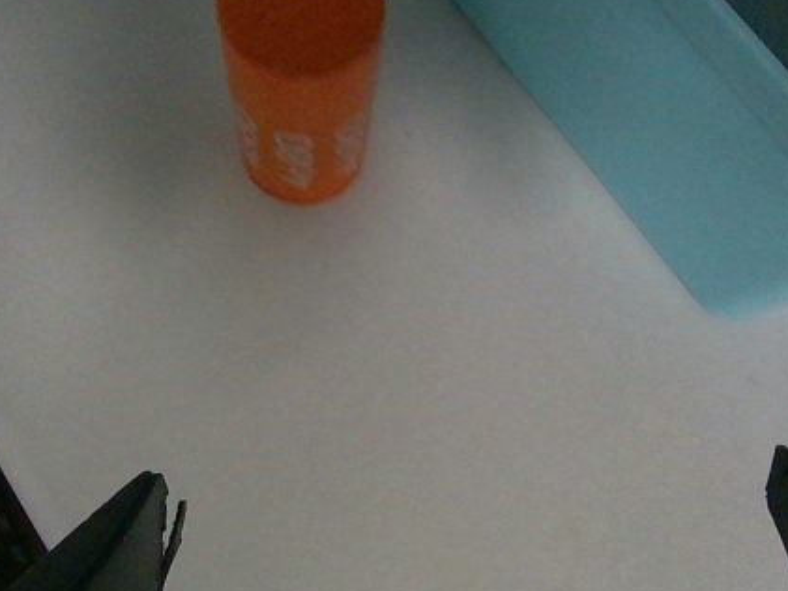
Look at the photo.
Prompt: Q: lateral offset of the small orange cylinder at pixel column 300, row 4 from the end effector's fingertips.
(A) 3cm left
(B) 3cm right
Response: A

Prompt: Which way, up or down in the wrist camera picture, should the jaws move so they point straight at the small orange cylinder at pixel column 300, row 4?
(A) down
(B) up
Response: B

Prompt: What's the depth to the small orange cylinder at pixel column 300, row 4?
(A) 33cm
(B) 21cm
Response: B

